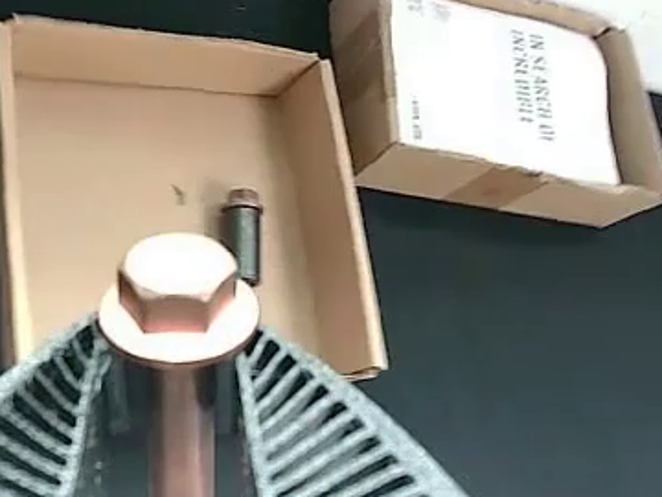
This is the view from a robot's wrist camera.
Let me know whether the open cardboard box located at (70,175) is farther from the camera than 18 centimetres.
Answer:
Yes.
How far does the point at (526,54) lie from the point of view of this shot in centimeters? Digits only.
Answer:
57.7
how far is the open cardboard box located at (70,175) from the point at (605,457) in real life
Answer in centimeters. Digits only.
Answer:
37.0
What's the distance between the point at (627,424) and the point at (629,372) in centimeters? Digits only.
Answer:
3.5
